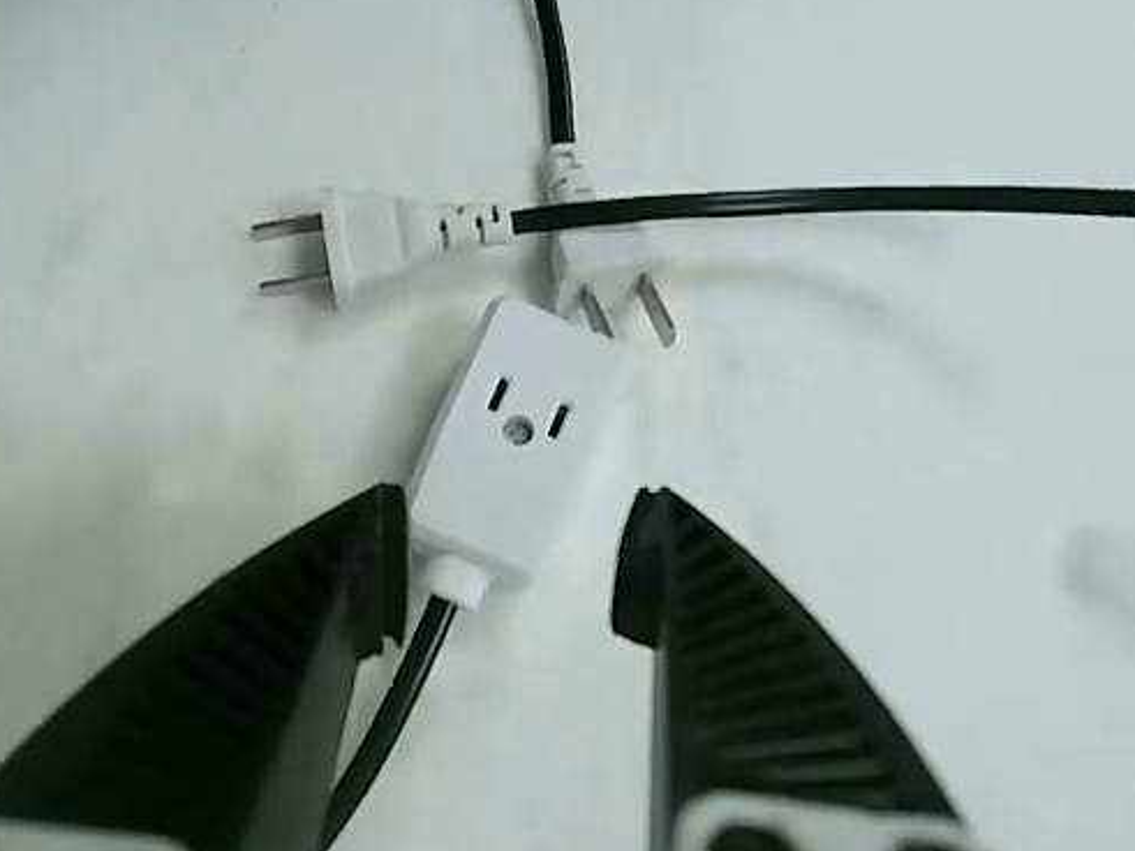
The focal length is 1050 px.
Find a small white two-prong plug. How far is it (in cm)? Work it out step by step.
Location: (380, 234)
Opposite edges: (362, 192), (394, 276)
Span in the image = √((394 - 362)² + (276 - 192)²) = 90 px
Real span ≈ 1.9 cm
Distance = focal length × real span / span in the image = 1050 × 1.9 / 90 = 22.2 cm
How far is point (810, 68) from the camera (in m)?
0.25
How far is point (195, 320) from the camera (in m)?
0.22
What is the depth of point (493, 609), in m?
0.20
